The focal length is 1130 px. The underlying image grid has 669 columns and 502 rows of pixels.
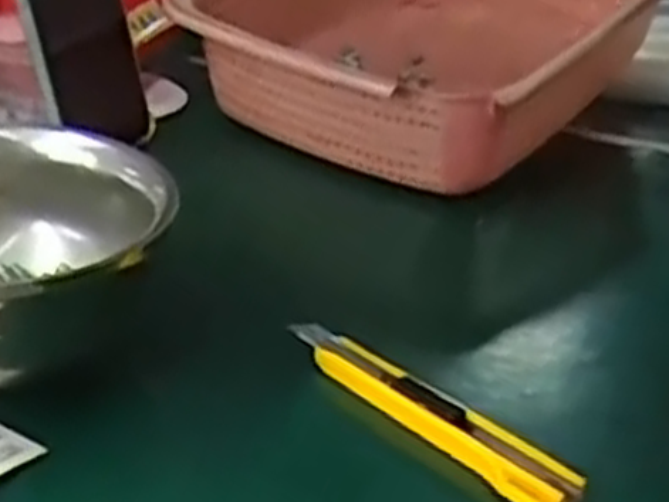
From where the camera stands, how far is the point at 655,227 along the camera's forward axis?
22.64 inches

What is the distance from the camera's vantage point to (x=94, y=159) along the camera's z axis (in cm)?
43.6

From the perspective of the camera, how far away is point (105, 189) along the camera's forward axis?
0.43 metres

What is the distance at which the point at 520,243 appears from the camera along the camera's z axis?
22.47 inches

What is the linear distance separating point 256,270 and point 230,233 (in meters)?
0.03

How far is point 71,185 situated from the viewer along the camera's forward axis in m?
0.44

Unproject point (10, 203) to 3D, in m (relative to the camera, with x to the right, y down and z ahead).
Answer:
(-0.123, -0.018, 0.431)

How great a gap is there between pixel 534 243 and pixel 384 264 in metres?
0.08

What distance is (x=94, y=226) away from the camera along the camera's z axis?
0.43 meters

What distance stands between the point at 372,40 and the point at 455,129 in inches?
14.86

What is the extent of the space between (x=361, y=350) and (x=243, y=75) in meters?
0.21

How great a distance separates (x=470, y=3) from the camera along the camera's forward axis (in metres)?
0.80

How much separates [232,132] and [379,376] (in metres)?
0.26

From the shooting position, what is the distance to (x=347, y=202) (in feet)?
1.94

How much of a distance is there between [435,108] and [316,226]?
104 mm

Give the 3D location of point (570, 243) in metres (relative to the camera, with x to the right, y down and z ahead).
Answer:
(0.119, -0.004, 0.567)

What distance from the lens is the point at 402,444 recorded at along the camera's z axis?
40.2 centimetres

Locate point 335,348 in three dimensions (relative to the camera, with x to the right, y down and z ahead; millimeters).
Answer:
(1, 37, 426)

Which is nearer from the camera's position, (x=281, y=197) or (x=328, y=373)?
(x=328, y=373)

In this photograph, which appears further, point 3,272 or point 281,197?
point 281,197
